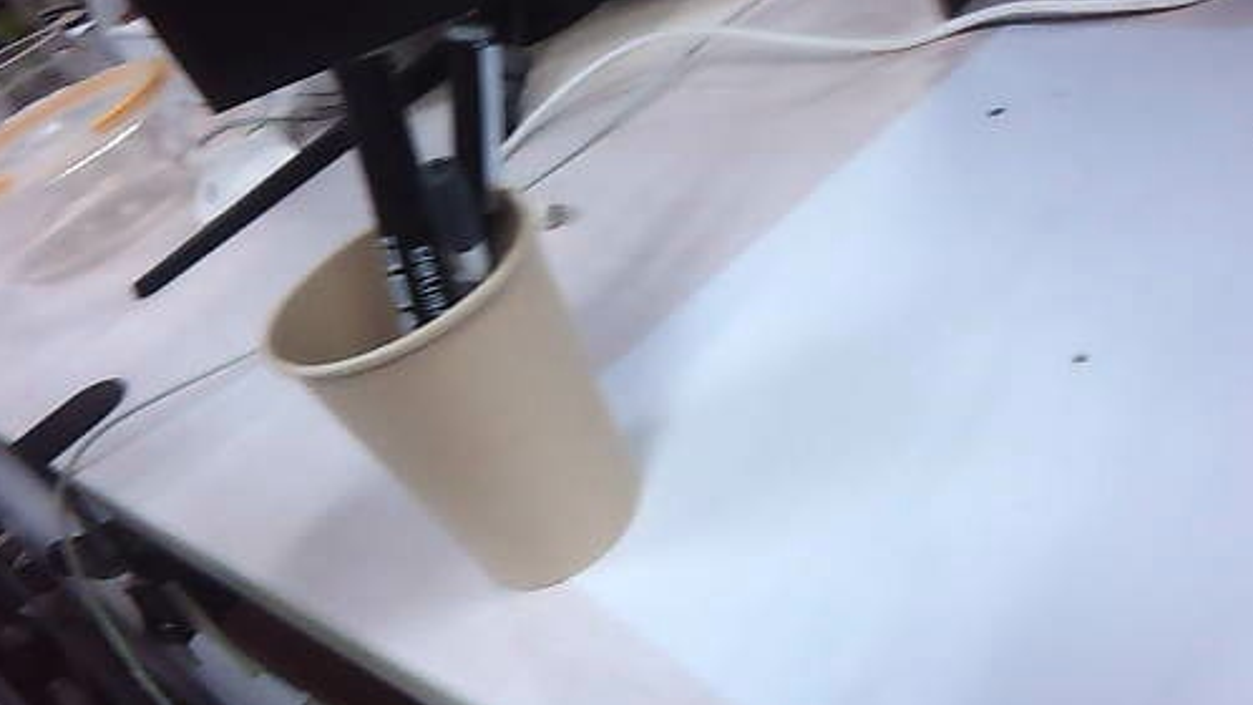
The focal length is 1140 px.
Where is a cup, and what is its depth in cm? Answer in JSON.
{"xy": [481, 409], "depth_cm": 27.8}
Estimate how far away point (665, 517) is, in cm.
32.1
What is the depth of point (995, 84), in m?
0.441
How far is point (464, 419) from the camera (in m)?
0.278
